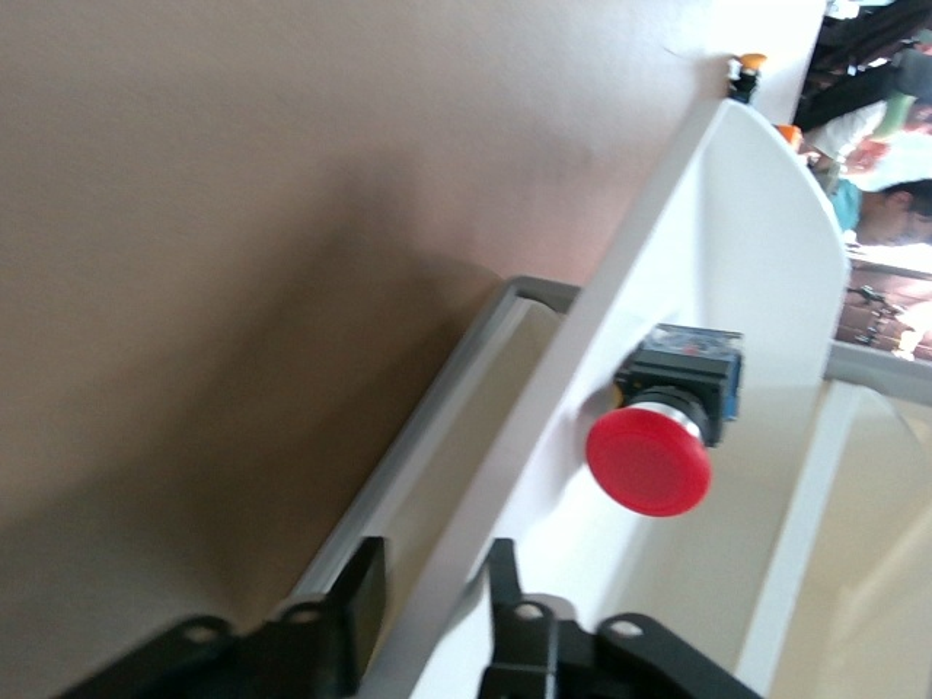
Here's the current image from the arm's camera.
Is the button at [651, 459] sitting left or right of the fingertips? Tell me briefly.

My answer: right.

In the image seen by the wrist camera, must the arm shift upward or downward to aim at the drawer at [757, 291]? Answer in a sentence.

The answer is up.

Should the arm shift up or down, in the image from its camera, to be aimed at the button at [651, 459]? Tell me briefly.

Needs to go up.

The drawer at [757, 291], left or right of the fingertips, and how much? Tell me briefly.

5.8 inches right to line up with the drawer at [757, 291].

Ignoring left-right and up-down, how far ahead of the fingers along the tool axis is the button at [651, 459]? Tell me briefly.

About 0.3 inches along the axis.

